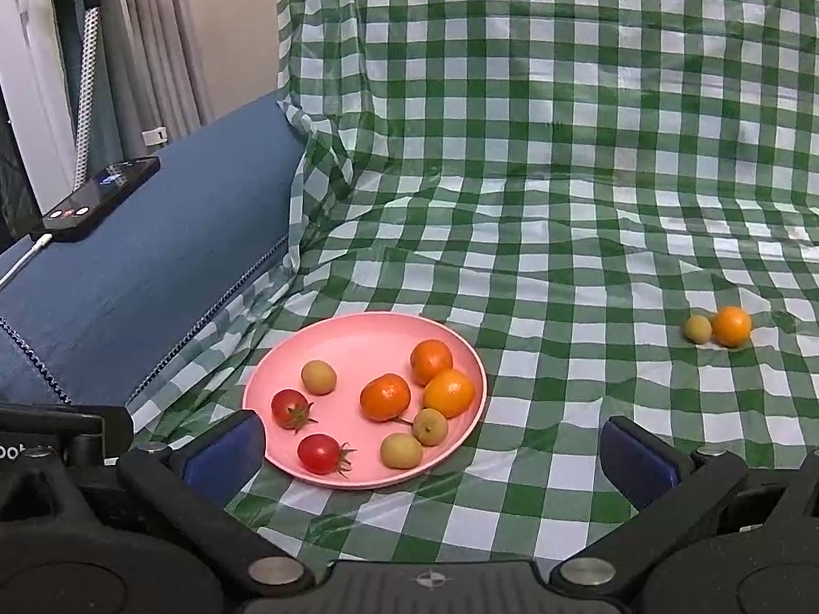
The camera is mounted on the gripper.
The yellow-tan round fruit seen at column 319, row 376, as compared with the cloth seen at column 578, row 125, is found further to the left in the image.
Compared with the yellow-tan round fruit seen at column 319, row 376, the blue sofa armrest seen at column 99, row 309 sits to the left in the photo.
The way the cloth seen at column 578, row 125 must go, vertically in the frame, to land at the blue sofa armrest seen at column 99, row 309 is down.
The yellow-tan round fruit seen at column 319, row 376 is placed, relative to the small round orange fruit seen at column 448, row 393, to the left in this shot.
